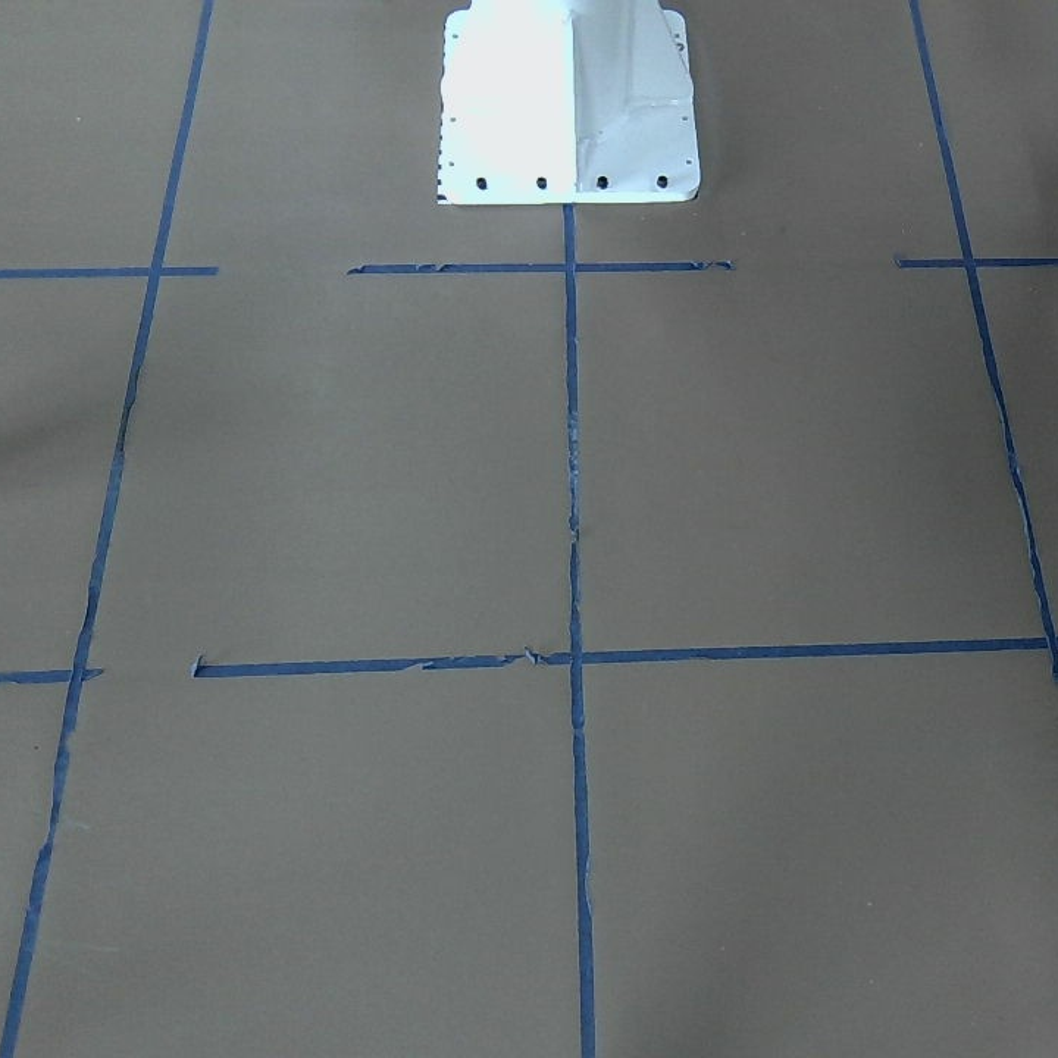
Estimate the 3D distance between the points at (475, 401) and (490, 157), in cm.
27.9
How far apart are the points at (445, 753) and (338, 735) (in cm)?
8.6
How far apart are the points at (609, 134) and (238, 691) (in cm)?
65.3
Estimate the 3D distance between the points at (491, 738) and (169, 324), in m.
0.504
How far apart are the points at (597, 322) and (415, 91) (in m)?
0.352
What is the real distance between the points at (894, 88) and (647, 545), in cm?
62.0
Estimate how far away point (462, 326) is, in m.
0.965
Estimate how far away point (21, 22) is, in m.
1.094
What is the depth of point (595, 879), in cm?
76.5
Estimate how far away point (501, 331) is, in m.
0.968
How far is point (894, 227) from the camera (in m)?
1.038
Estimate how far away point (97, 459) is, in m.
0.889
